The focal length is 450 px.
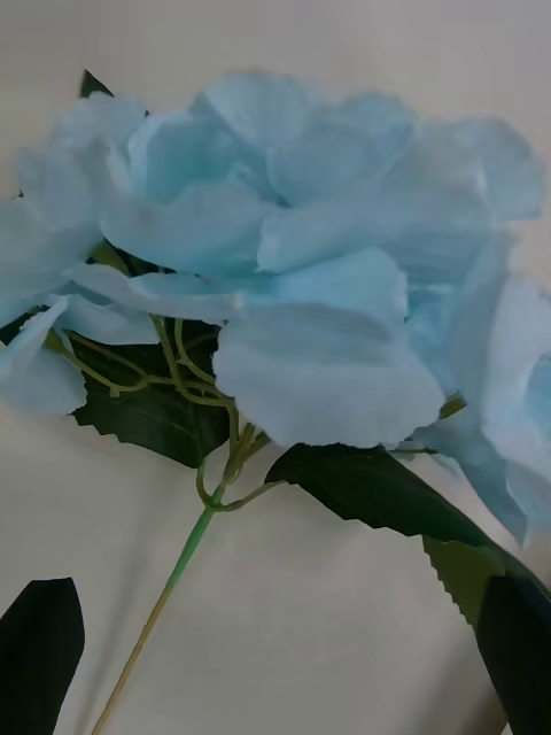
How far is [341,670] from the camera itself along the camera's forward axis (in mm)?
197

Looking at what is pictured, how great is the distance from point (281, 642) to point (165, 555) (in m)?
0.066

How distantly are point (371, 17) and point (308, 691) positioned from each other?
0.261m

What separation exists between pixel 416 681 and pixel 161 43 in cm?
27.4

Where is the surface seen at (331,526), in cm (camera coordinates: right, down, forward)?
(2.5, 6.3, 18.1)

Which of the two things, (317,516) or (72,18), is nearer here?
(72,18)

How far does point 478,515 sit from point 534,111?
0.528 feet

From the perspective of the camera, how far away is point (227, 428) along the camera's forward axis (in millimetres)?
149

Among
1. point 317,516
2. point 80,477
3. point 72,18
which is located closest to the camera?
point 72,18

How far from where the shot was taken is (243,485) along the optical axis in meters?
0.168

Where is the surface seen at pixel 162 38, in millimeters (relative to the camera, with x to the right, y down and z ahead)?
(-32, -98, 133)

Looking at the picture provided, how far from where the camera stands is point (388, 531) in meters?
0.187

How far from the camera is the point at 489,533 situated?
0.651 feet

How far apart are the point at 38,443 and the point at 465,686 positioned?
0.225m

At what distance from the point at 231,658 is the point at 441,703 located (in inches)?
4.39

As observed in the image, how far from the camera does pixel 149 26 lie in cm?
13.1

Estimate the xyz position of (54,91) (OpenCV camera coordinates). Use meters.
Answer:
(-0.063, -0.081, 0.130)

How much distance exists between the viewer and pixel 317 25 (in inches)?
5.55

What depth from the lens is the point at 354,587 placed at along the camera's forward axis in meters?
0.189

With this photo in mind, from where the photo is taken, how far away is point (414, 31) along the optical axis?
148 mm

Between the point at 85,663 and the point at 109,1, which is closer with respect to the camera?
the point at 109,1

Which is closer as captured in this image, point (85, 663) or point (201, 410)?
point (201, 410)

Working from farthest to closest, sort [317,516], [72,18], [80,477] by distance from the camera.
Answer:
1. [317,516]
2. [80,477]
3. [72,18]
